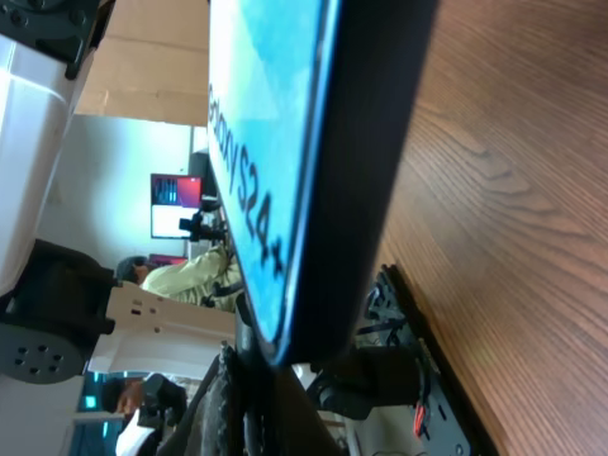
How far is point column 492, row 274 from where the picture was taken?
Estimated at 0.402 m.
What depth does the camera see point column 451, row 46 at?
Roughly 0.481 m.
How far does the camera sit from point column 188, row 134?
Roughly 3.495 m from the viewpoint.
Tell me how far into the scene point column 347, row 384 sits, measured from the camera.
0.401 m.
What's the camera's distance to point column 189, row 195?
It's 3.344 m away.
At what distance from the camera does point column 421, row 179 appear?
0.523 m.
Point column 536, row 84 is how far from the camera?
Its depth is about 0.367 m.
